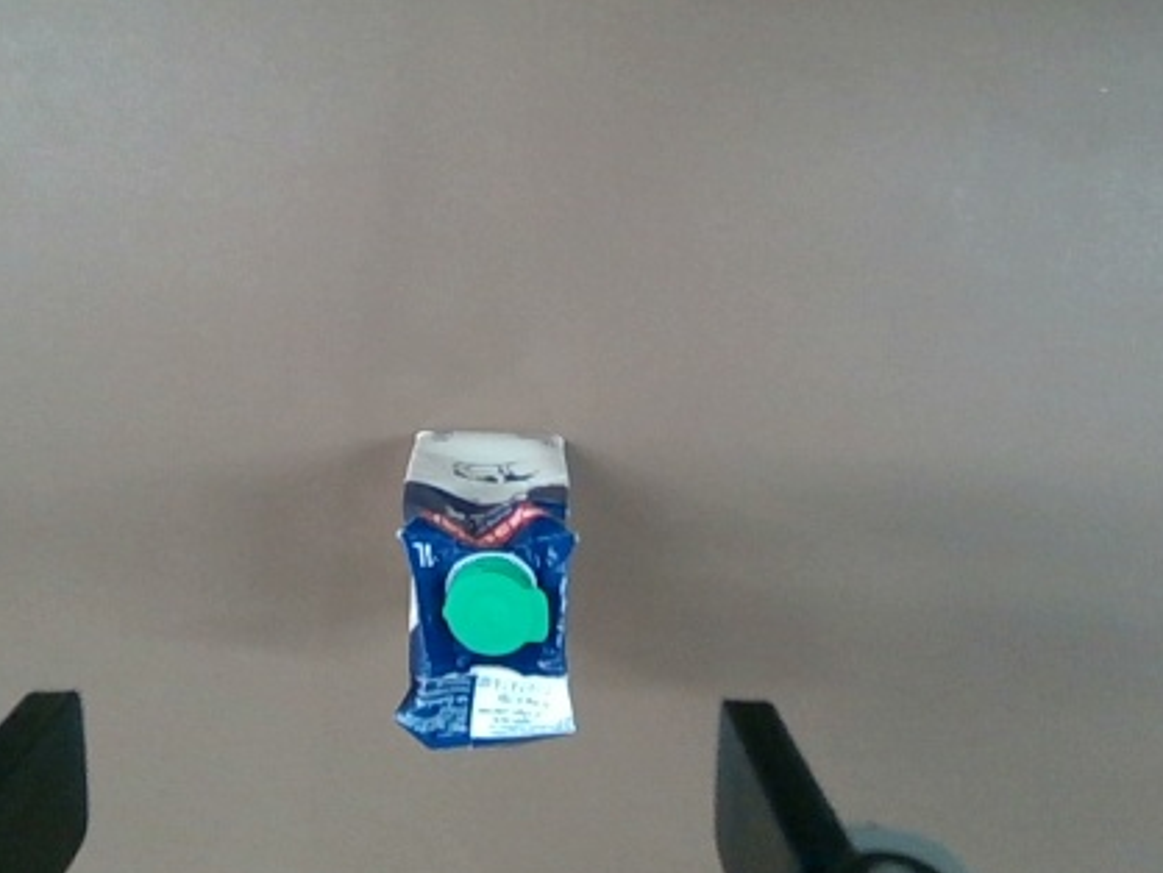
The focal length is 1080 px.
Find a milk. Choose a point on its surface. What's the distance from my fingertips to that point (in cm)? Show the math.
Where the fingertips would meet: at (411, 726), depth ≈ 16.4 cm
Milk: at (488, 624), depth ≈ 36.2 cm
Ahead = object depth - fingertip depth = 36.2 - 16.4 = 19.8 cm
Right of the fingertips ≈ 1.3 cm
Down from the fingertips ≈ 3.8 cm
Total distance = √(ahead² + right² + down²) = √(19.8² + 1.3² + 3.8²) = 20.2 cm
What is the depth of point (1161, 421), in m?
0.547
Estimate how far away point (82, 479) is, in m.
0.561
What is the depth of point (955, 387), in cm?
54.8
